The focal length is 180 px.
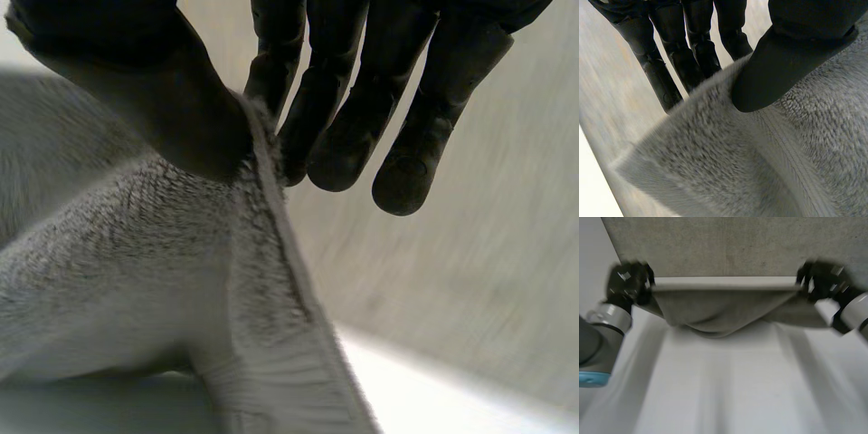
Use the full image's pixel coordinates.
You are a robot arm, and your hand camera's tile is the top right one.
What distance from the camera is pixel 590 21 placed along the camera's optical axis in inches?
23.39

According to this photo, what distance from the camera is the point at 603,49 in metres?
0.598

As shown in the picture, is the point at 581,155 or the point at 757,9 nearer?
the point at 581,155

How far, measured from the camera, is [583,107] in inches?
22.85

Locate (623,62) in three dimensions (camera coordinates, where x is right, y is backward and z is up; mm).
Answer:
(-344, -606, 163)

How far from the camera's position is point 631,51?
0.612m

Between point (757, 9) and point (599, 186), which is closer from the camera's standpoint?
point (599, 186)

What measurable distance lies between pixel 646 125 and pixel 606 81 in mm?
199

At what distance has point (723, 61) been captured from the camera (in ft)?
2.164

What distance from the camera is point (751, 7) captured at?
689 millimetres

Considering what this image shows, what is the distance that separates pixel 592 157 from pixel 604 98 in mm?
193

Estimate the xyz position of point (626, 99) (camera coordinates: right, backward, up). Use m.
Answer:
(-0.331, -0.600, 0.035)

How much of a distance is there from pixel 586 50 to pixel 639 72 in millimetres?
184

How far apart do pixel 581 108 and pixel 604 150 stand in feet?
0.523

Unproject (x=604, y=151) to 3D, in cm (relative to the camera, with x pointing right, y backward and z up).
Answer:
(-39.3, -57.9, -13.6)

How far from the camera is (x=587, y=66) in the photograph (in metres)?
0.588

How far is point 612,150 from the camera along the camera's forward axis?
58.3 centimetres

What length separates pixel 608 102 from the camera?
0.592m

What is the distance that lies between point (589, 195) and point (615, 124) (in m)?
0.218

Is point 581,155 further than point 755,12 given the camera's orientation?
No

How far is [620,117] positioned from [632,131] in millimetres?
61
